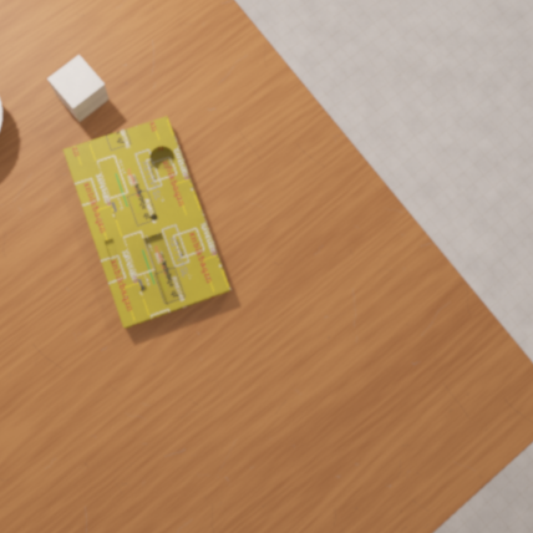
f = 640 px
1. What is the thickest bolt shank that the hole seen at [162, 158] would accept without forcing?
0.025 m
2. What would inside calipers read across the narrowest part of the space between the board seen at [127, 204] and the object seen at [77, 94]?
0.029 m
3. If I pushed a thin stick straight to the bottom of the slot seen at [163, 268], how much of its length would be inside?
0.006 m
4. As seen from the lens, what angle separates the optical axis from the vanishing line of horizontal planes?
80°
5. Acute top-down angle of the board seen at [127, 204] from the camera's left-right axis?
70°
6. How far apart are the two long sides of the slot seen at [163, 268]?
0.019 m
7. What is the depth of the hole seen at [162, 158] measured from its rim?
0.015 m
